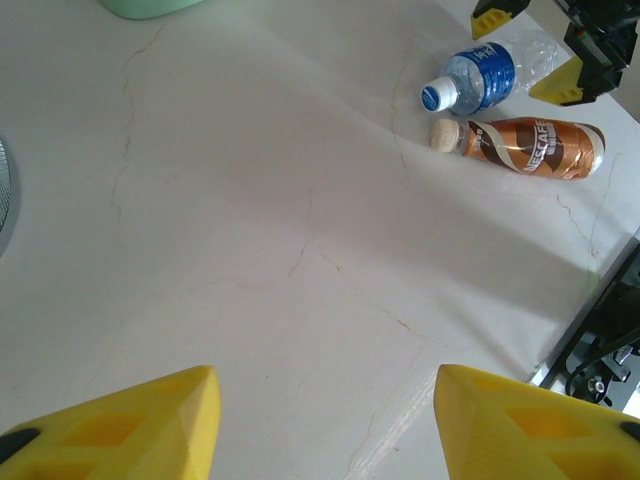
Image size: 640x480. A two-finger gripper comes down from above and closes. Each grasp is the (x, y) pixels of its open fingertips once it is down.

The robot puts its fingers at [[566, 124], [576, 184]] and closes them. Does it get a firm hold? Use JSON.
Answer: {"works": false, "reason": "off_balance"}

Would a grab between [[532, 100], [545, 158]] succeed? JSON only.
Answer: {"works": false, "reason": "finger_hits_object"}

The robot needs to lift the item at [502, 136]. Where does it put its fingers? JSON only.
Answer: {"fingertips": [[505, 116], [542, 187]]}

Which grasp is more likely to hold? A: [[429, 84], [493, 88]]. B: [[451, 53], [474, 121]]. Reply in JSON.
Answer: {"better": "B", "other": "too_narrow"}

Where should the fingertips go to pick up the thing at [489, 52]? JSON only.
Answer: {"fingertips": [[446, 54], [478, 120]]}

